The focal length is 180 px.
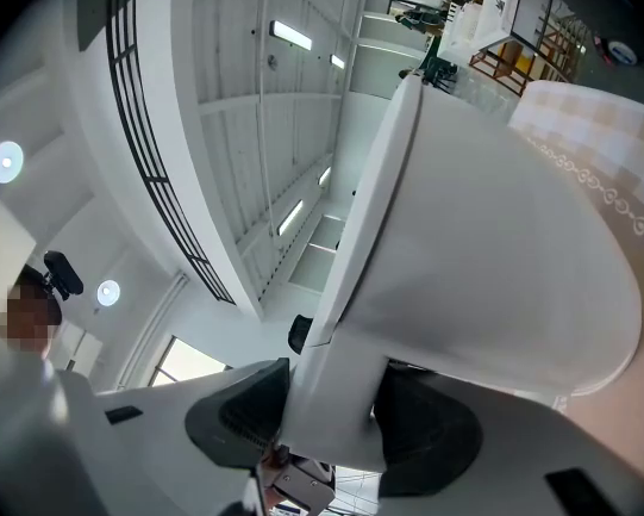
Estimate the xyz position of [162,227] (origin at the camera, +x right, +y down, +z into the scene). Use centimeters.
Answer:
(-269.8, -56.9, 248.9)

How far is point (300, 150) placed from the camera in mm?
3878

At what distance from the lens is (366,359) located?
69 millimetres

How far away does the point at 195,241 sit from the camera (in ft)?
8.15

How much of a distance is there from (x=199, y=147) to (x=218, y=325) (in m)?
3.65

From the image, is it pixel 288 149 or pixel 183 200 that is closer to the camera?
pixel 183 200

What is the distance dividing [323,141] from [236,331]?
571.5 centimetres

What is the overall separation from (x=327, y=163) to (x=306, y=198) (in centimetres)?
168.6

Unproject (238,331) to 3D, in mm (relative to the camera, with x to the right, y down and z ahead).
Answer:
(-1878, 1625, 3629)

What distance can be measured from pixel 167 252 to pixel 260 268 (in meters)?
2.06

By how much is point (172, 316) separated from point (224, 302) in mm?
1401

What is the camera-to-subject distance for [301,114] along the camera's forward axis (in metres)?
3.27

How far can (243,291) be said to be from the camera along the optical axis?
2.93m

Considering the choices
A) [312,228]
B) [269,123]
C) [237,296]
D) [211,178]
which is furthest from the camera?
[312,228]

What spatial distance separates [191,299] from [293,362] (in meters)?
2.91

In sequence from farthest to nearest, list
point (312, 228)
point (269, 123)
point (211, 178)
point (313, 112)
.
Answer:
point (312, 228)
point (313, 112)
point (269, 123)
point (211, 178)

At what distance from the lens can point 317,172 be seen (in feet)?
16.31

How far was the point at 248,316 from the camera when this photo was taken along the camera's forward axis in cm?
385.5

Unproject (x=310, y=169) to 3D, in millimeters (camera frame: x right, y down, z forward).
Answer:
(-332, -2408, 4686)

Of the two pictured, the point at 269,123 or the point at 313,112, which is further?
the point at 313,112

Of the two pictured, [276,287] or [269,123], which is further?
[276,287]

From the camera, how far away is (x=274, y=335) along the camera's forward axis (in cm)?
372.2

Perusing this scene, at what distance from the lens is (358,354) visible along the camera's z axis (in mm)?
69
